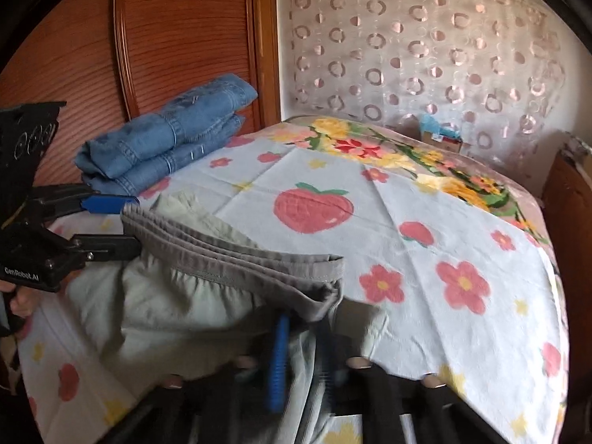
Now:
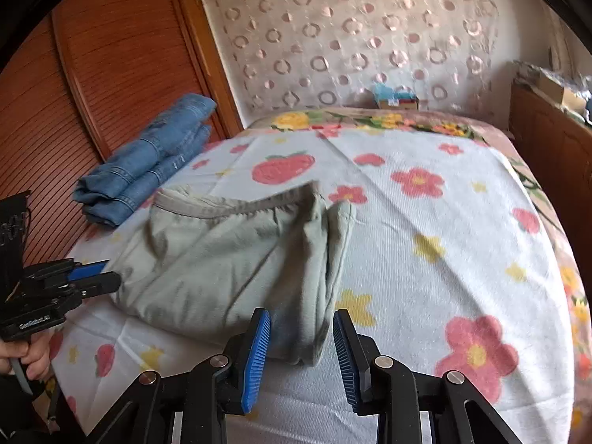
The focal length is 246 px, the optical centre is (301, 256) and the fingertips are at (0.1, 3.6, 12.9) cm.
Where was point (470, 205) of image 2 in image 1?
[507, 331]
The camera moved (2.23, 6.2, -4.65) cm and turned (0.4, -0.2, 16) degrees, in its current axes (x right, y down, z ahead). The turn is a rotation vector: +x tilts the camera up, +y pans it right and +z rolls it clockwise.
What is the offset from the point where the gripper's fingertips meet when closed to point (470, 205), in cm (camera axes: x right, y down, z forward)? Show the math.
Match in image 1: (507, 331)
Lens distortion: too large to triangulate
Depth by eye ≈ 18.1 cm
Right of the camera ≈ 15.3 cm
Down from the camera ≈ -4.7 cm
Offset = (right, down, depth) - fingertips = (15.3, -4.7, 18.1) - (0.1, 3.6, 12.9) = (15.2, -8.3, 5.2) cm
Is that point where the fingertips would close? no
